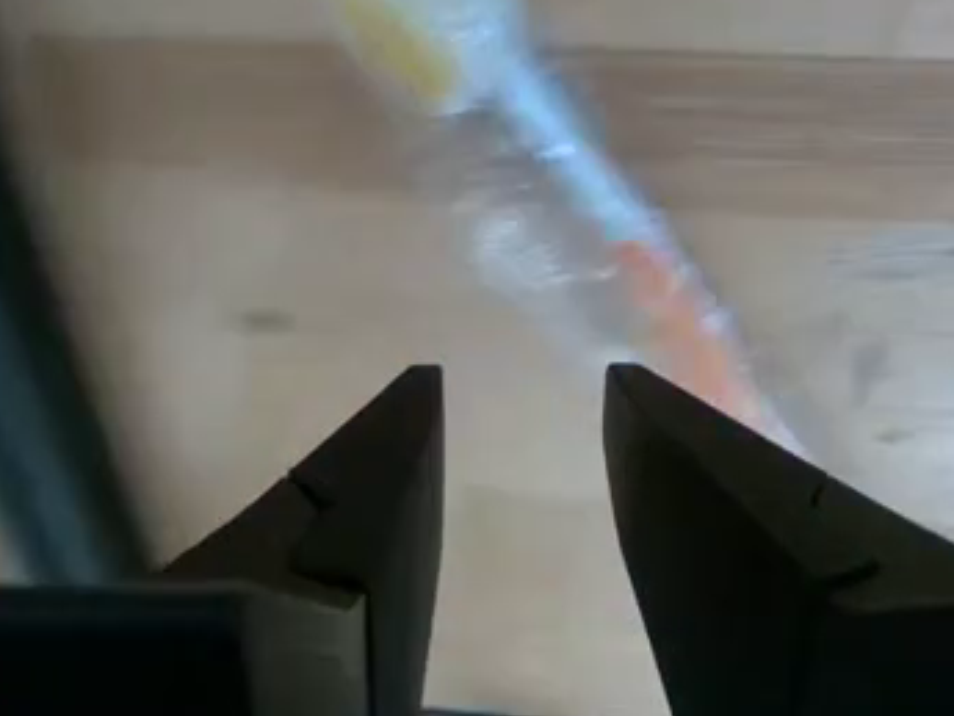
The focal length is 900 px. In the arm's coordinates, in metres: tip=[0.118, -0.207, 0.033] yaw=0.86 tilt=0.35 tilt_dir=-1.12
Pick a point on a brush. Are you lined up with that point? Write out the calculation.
Brush: pixel (515, 147)
Going straight down, the gripper lands at: (536, 212)
Error right in the picture ~ -0.004 m
Error up in the picture ~ 0.012 m
Picture right, in the arm's axes = (cos(yaw), sin(yaw)) = (cos(0.86), sin(0.86)) = (0.652, 0.758)
Picture up, in the arm's axes = (-sin(yaw), cos(yaw)) = (-0.758, 0.652)
Move = error right * picture right + error up * picture up = -0.004 * (0.652, 0.758) + 0.012 * (-0.758, 0.652) = (-0.012, 0.005) m
Target = tip + move = (0.118, -0.207) + (-0.012, 0.005) = (0.106, -0.202) m
Length of the move = sqrt((-0.012)**2 + 0.005**2) = 0.013 m
Lined up (within 0.02 m)? 0.013 < 0.02, so yes
